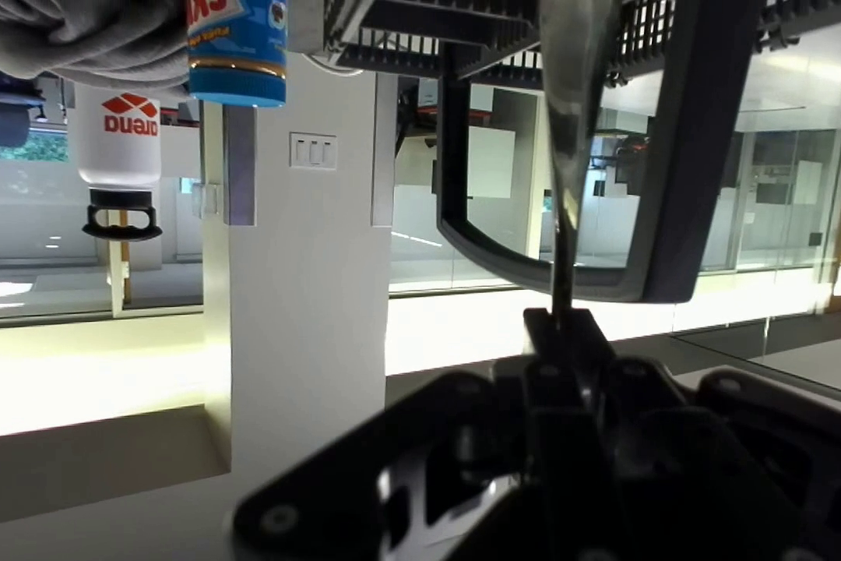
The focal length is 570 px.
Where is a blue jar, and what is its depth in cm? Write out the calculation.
Pixel: (238, 28)
Endpoints: (189, 53), (285, 53)
Size in the image = 285 - 189 = 96 px
Physical size: about 6.7 cm
Distance = focal length * physical size / size in the image = 570 * 6.7 / 96 = 39.8 cm
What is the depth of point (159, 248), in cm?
391.4
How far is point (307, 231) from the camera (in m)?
1.818
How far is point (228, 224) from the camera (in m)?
1.671
